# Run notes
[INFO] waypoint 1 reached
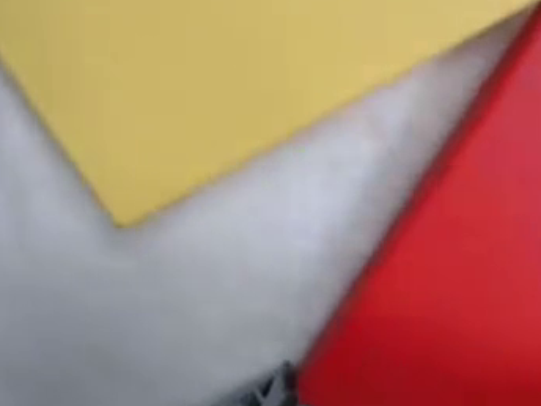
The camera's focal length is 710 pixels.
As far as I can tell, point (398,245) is 101 mm from the camera.
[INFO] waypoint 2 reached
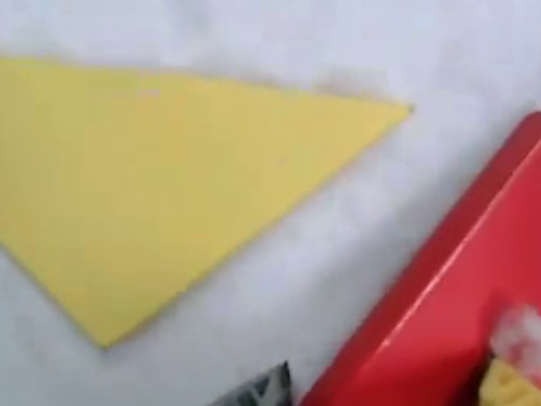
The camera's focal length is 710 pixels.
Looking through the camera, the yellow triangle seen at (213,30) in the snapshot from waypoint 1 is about 93 mm away.
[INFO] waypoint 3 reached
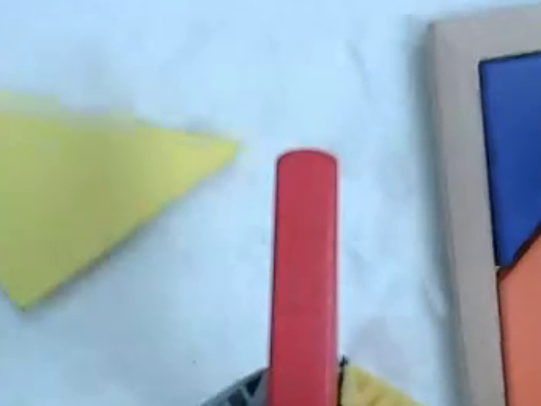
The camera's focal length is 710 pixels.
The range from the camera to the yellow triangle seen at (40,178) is 178 mm.
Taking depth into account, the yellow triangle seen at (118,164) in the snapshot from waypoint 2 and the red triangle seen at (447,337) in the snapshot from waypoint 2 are 63 mm apart.
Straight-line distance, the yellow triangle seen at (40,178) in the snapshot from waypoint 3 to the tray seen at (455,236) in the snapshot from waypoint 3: 102 mm.
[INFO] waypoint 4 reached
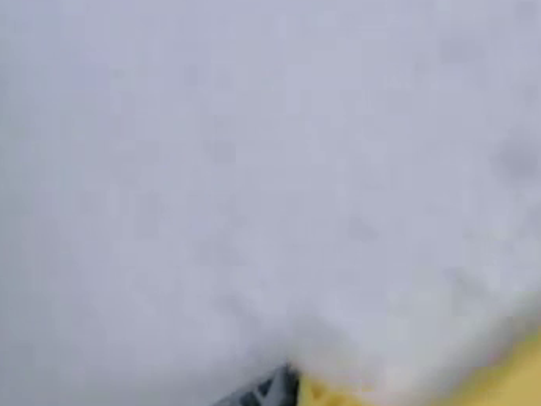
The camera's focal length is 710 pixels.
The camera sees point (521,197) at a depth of 105 mm.
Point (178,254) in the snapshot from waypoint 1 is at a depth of 110 mm.
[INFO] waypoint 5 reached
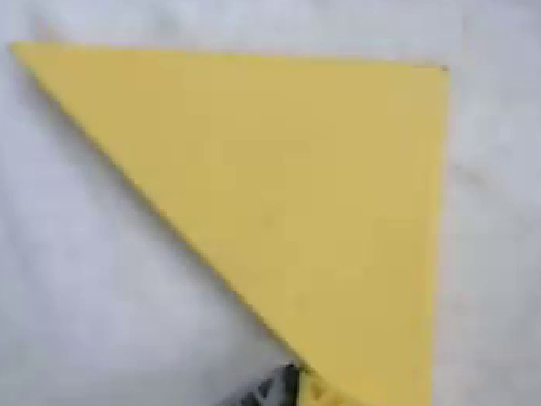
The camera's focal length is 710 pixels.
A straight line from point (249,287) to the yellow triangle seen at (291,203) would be 16 mm long.
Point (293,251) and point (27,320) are 50 mm apart.
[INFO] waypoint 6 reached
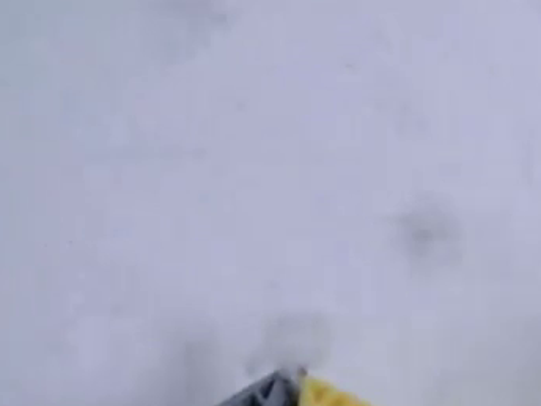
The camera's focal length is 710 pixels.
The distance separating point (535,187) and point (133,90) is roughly 98 mm.
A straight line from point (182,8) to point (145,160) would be 41 mm long.
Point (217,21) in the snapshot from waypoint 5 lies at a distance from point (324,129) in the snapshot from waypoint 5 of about 26 mm.
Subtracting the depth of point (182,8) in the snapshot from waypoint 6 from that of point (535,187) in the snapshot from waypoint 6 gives -31 mm.
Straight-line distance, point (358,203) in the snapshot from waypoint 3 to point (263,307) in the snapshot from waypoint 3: 37 mm.
